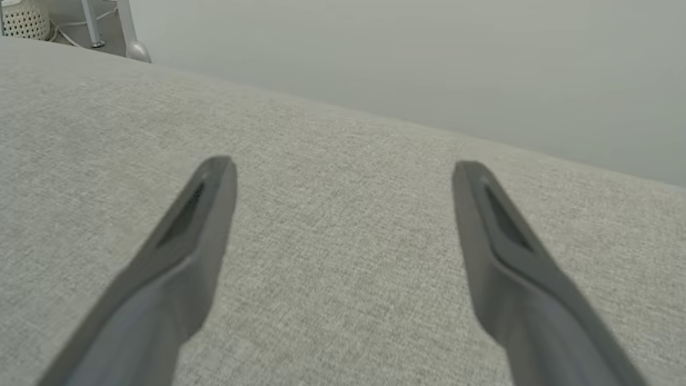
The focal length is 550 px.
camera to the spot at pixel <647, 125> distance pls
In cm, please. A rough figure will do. 47
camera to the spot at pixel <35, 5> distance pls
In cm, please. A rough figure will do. 134
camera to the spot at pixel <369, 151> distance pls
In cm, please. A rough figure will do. 30
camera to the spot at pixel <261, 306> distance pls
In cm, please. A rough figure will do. 21
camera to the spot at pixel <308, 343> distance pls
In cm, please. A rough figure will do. 19
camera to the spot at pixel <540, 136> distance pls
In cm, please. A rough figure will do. 52
